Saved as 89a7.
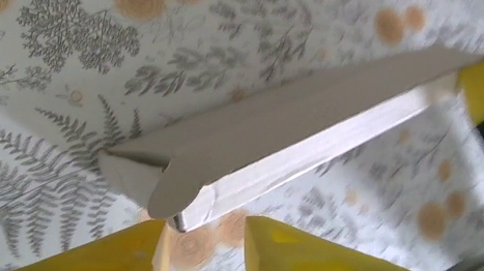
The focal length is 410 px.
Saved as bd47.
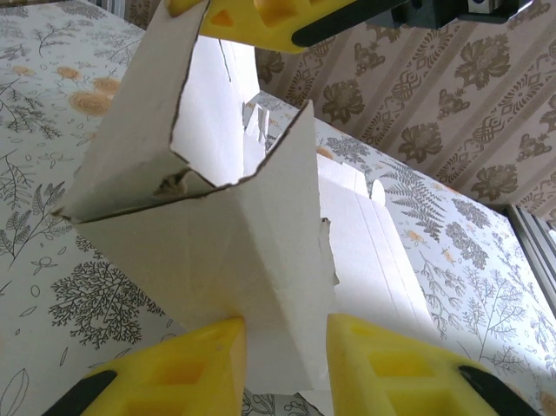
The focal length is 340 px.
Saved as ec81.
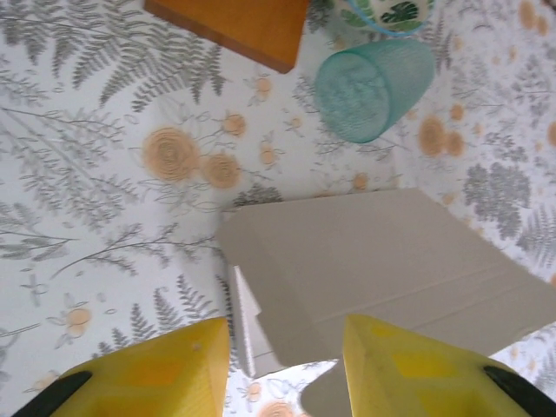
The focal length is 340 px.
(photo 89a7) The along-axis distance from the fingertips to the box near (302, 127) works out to 94 millimeters.
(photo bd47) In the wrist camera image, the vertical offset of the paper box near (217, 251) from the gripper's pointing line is 34 millimeters up.
